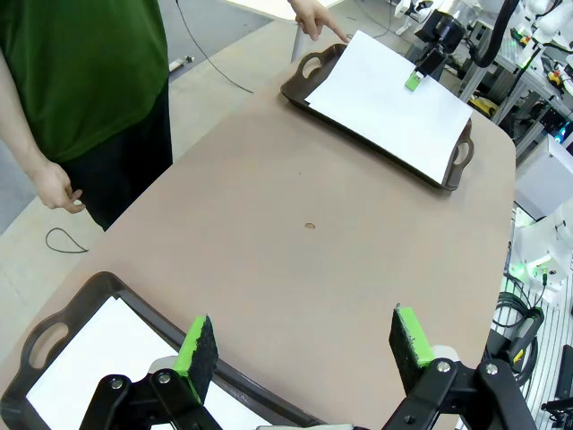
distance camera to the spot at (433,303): 45.9cm
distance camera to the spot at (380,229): 50.7cm
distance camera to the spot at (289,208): 49.9cm
